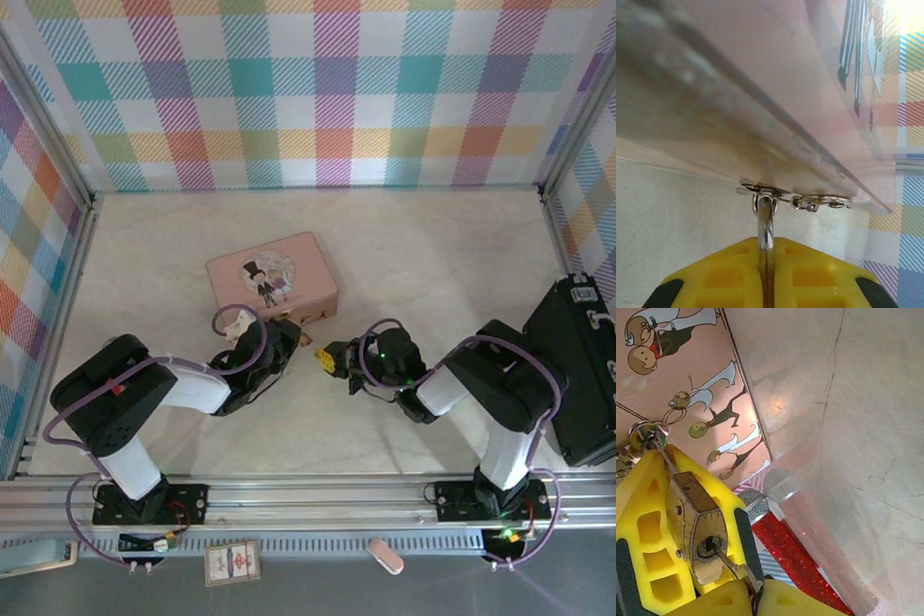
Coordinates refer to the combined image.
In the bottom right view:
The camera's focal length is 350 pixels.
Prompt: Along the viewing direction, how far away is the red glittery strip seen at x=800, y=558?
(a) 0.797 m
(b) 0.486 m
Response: b

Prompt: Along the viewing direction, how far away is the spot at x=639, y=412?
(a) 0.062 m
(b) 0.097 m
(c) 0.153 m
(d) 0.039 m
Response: c

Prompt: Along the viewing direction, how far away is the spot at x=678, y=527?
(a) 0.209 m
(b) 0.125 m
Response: b

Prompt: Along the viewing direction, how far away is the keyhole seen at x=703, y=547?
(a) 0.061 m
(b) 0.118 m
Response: b

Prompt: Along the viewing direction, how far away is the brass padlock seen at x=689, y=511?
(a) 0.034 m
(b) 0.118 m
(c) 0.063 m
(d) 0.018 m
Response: b

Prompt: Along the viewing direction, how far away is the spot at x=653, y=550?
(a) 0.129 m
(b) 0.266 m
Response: a

